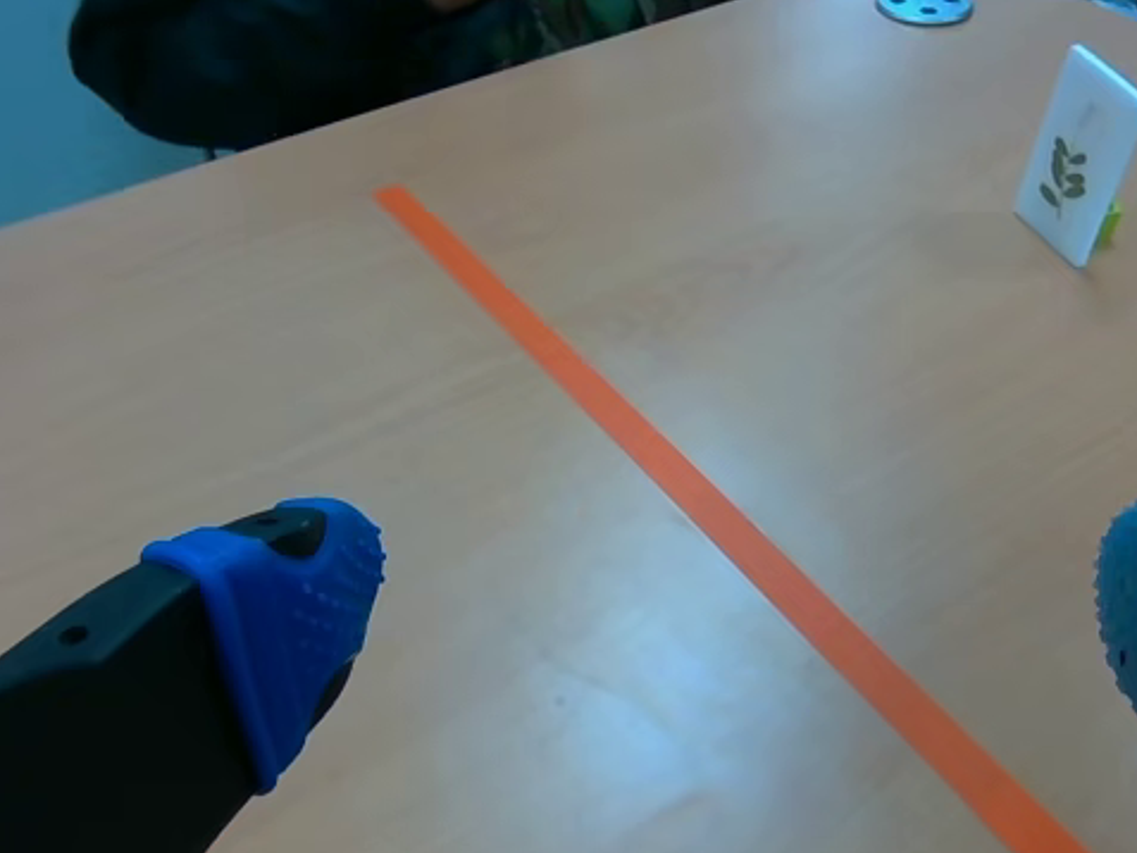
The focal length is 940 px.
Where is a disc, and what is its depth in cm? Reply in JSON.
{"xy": [921, 5], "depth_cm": 72.8}
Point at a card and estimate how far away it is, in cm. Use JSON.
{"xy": [1080, 153], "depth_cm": 49.7}
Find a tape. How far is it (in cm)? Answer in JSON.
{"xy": [699, 496], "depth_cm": 40.1}
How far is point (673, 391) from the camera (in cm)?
43.8
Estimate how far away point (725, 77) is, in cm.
62.0
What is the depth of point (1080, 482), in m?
0.403
